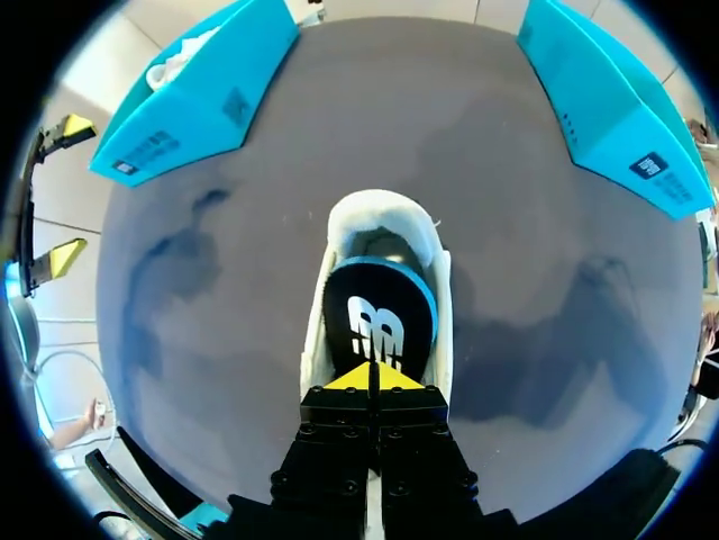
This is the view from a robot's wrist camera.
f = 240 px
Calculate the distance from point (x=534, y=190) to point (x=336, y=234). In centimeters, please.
21.3 centimeters or so.
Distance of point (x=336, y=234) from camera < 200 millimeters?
Yes
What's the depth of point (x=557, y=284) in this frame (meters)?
Roughly 0.182 meters.
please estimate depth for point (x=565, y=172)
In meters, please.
Somewhere near 0.185 meters.
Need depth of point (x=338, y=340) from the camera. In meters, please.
It's roughly 0.115 meters from the lens.
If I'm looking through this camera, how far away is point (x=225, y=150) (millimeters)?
Around 230 millimeters.
